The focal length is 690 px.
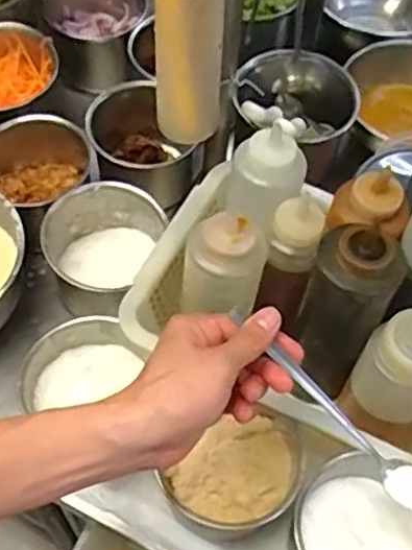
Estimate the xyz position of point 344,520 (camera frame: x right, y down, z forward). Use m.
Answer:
(0.113, 0.200, 0.549)

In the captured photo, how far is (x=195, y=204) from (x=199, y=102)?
3.61 inches

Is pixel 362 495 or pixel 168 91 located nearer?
pixel 362 495

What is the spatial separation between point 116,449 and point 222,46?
1.209ft

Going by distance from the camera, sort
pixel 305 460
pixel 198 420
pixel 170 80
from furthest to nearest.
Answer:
pixel 170 80
pixel 305 460
pixel 198 420

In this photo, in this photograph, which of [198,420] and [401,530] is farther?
[401,530]

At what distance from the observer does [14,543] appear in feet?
4.542

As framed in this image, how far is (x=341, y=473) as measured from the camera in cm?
56.8

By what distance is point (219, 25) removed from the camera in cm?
58.3

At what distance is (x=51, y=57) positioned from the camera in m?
0.796

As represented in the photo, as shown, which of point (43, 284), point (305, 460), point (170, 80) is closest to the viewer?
point (305, 460)

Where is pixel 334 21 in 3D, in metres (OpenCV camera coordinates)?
(0.162, -0.319, 0.903)

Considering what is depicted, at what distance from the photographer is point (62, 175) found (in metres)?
0.782

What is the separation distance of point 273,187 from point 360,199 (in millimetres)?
76

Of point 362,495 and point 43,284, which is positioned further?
point 43,284

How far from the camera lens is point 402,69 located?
86.0 cm

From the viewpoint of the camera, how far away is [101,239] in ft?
2.377

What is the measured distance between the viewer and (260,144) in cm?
58.5

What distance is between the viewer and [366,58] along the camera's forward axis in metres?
0.867

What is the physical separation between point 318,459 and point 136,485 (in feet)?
0.540

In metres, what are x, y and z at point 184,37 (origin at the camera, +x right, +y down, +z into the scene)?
(-0.018, -0.195, 0.584)

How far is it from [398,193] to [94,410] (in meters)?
0.305

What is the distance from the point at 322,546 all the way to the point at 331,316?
18.2 cm
